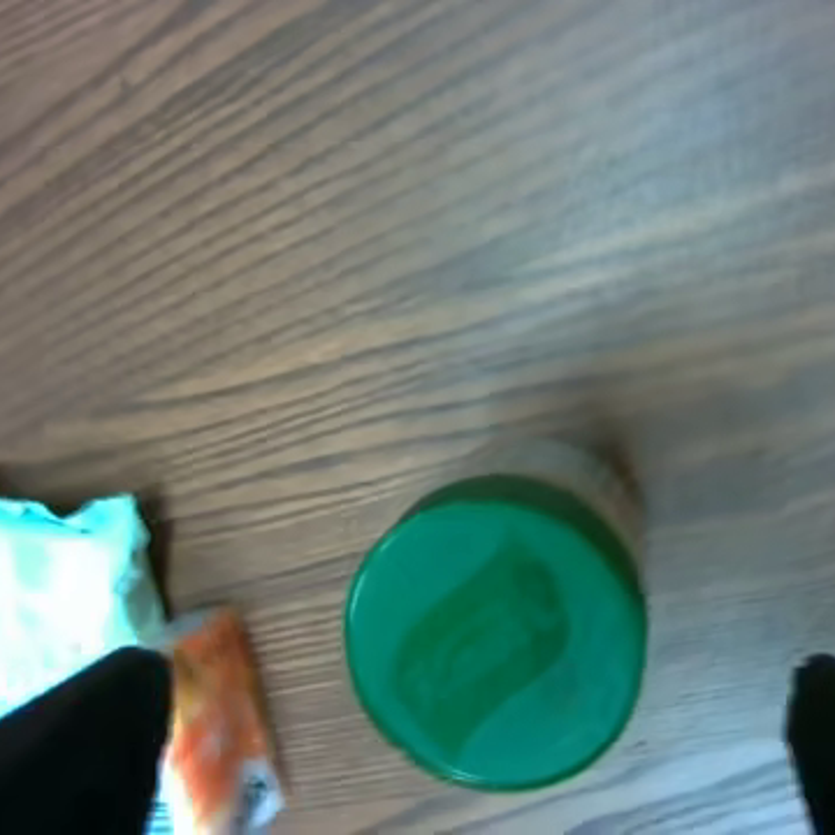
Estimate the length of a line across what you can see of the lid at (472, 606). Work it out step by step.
Actual size ≈ 5.5 cm
Endpoints: (394, 528), (609, 743)
Size in the image = √((609 - 394)² + (743 - 528)²) = 304 px
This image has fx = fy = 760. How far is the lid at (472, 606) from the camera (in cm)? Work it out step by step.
Distance = focal length · actual size / size in the image = 760 · 5.5 / 304 = 13.8 cm
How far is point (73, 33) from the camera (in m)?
0.25
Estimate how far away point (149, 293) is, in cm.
25.9
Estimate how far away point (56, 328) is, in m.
0.27
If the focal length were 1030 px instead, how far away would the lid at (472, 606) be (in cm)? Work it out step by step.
Distance = focal length · actual size / size in the image = 1030 · 5.5 / 304 = 18.6 cm
